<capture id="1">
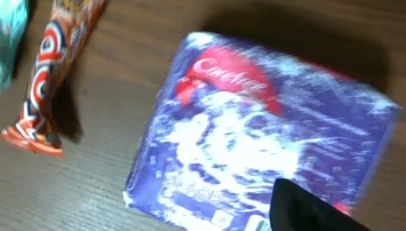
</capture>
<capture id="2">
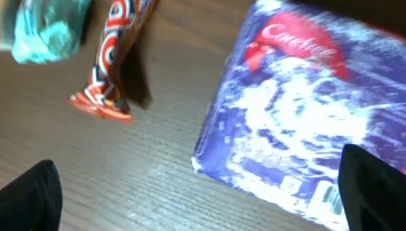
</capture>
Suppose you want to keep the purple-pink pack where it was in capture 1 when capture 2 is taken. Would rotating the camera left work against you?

yes

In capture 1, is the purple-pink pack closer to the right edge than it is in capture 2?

no

